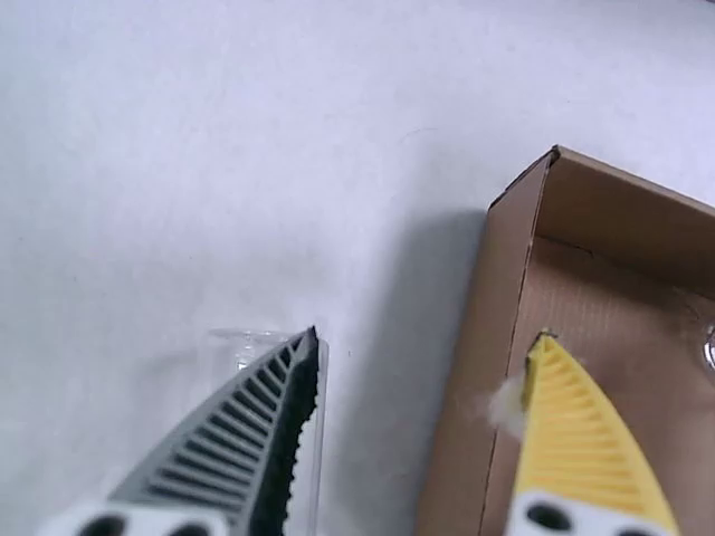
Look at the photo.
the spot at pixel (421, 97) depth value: 9 inches
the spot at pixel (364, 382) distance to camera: 7 inches
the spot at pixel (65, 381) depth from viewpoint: 7 inches
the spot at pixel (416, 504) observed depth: 7 inches
